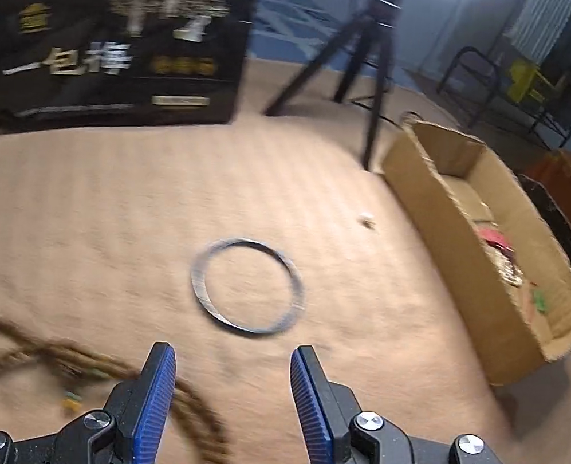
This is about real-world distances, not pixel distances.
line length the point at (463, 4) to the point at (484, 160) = 198.2 cm
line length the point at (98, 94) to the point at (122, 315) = 20.2 cm
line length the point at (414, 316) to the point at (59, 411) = 25.2 cm
